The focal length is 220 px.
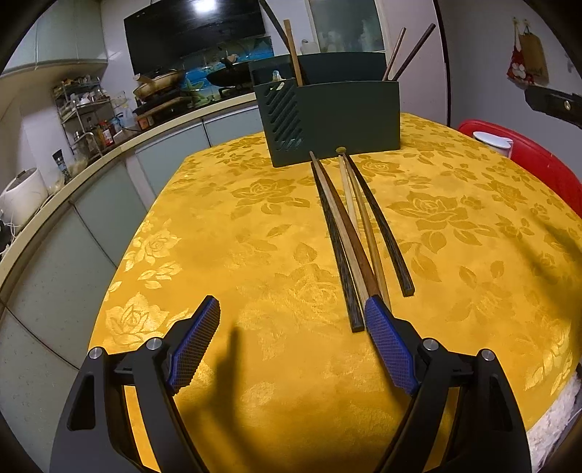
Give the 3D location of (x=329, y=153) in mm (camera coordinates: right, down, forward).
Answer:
(57, -131, 312)

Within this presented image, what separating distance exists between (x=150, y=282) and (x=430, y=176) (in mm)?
334

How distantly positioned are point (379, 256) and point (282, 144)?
0.727 feet

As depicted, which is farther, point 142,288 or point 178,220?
point 178,220

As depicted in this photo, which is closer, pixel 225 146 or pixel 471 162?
pixel 471 162

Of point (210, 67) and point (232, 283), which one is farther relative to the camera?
point (210, 67)

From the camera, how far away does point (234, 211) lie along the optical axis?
0.245 metres

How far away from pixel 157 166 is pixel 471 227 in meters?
1.138

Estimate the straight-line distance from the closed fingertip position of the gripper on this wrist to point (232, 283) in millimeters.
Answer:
55

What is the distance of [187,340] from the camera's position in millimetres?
77

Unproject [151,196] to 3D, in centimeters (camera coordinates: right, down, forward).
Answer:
(-71.1, -23.1, 97.2)

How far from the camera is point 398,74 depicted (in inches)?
9.15

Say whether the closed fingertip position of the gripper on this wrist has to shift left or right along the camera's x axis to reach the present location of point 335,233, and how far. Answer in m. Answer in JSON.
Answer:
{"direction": "right", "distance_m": 0.037}

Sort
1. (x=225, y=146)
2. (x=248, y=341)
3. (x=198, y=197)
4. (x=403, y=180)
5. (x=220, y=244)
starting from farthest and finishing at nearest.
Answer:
(x=225, y=146) > (x=198, y=197) > (x=403, y=180) > (x=220, y=244) > (x=248, y=341)

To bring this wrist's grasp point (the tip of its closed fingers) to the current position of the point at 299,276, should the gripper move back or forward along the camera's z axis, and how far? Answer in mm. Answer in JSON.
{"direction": "forward", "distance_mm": 27}

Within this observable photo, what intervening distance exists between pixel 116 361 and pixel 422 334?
15.4 cm

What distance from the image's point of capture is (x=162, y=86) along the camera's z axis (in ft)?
2.612

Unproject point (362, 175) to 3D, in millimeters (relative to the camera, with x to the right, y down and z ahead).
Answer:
(88, -80, 256)

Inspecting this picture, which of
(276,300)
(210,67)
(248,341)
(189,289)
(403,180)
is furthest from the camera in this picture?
(210,67)

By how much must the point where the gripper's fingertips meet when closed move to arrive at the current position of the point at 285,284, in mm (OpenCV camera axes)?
(-3, -5, 24)

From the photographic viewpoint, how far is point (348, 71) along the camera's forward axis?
26.0 cm

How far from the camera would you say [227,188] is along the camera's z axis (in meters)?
0.300

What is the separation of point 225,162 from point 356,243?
0.327 metres

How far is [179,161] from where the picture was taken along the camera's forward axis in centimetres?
90.3

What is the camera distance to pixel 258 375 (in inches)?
4.23

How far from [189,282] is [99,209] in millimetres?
790

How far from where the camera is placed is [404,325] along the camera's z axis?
0.082m
